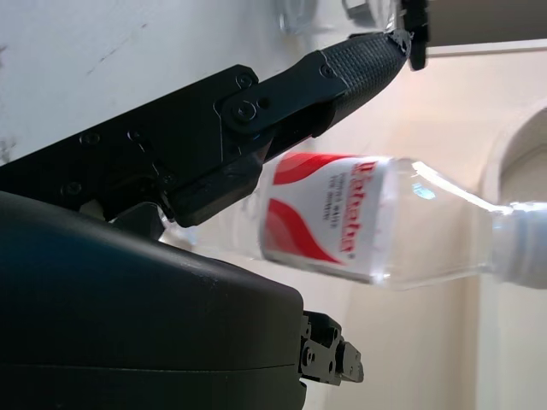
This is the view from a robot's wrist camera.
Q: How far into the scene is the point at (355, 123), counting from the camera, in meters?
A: Roughly 0.580 meters.
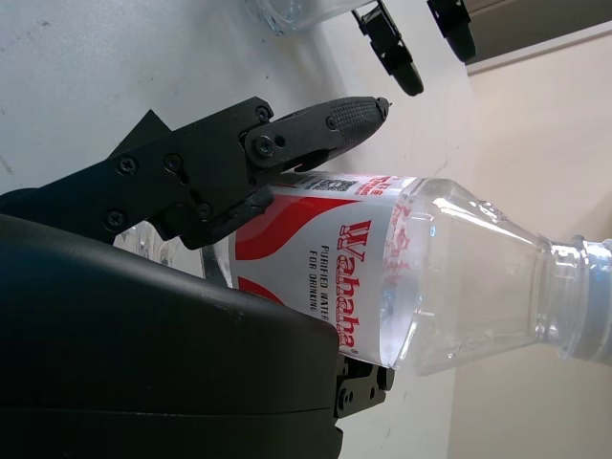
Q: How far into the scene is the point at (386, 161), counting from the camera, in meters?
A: Roughly 0.456 meters.
